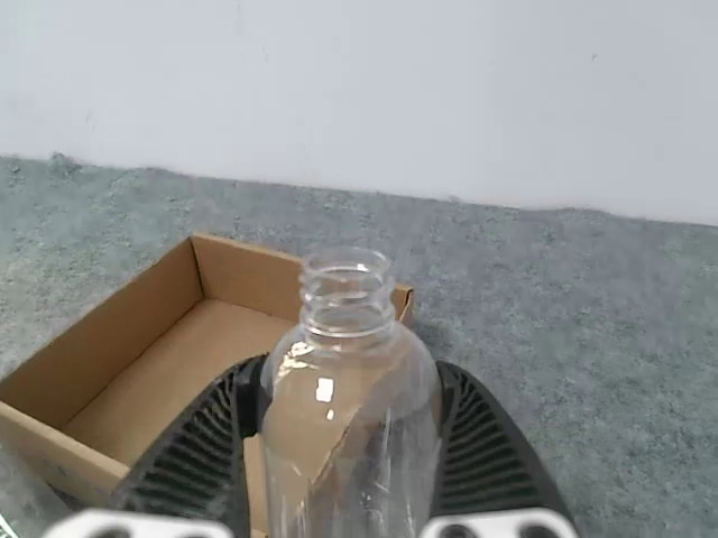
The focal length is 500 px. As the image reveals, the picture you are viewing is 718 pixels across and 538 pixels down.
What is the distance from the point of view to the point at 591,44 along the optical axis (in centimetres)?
37.3

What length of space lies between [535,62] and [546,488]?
0.37 meters

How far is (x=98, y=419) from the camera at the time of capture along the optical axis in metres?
0.30

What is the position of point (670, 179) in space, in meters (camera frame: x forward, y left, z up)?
(0.429, -0.254, 0.076)

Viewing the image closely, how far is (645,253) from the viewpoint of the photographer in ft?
1.31

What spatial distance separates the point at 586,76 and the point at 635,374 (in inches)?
8.93

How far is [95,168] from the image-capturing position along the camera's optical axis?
1.759 feet

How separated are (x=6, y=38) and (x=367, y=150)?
35.5 cm

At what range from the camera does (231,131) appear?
0.47 m

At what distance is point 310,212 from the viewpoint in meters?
0.48

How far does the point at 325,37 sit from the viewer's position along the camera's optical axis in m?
0.40

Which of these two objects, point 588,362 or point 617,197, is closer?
point 588,362

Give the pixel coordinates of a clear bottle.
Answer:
(346, 387)

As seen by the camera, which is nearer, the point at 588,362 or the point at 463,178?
the point at 588,362

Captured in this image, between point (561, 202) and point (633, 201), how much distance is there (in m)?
0.06

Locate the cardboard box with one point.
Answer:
[107,337]

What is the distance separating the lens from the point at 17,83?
500 millimetres

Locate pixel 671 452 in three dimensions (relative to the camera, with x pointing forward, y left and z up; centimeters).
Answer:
(26.0, -15.5, -9.4)
